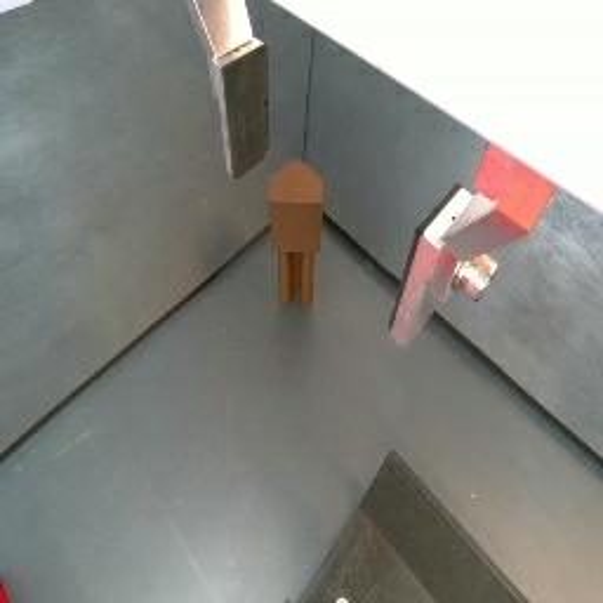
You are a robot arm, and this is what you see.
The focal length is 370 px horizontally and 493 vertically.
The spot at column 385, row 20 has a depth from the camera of 0.077 m.
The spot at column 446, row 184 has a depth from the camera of 0.333 m.
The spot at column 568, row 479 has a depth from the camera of 0.277 m.
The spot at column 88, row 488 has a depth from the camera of 0.274 m.
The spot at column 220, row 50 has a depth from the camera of 0.138 m.
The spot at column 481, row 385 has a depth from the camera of 0.313 m.
